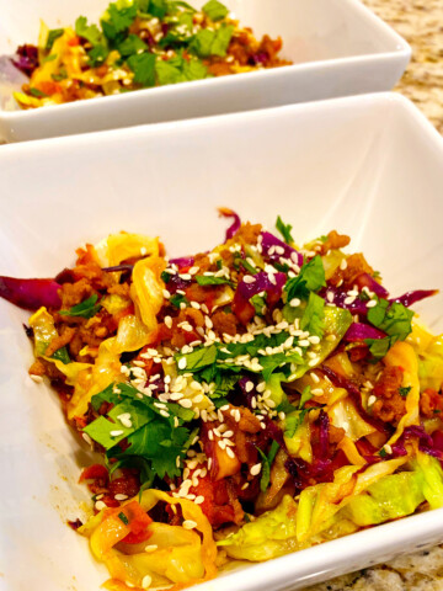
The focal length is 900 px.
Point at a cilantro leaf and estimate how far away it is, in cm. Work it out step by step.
Pixel: (389, 325)
Endpoints: (375, 358), (398, 303)
Span in the image = √((398 - 375)² + (358 - 303)²) = 60 px
Actual span ≈ 1.9 cm
Depth = focal length · actual span / span in the image = 900 · 1.9 / 60 = 28.5 cm
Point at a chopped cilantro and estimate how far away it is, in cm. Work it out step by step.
Pixel: (142, 431)
Endpoints: (91, 403), (185, 454)
Span in the image = √((185 - 91)² + (454 - 403)²) = 107 px
Actual span ≈ 3.1 cm
Depth = focal length · actual span / span in the image = 900 · 3.1 / 107 = 26.1 cm
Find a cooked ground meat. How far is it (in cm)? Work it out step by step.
Pixel: (389, 395)
Endpoints: (387, 421), (390, 367)
Span in the image = √((390 - 387)² + (421 - 367)²) = 54 px
Actual span ≈ 1.7 cm
Depth = focal length · actual span / span in the image = 900 · 1.7 / 54 = 28.3 cm
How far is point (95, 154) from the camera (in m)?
0.32
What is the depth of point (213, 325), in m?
0.29
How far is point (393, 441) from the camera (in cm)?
27.2
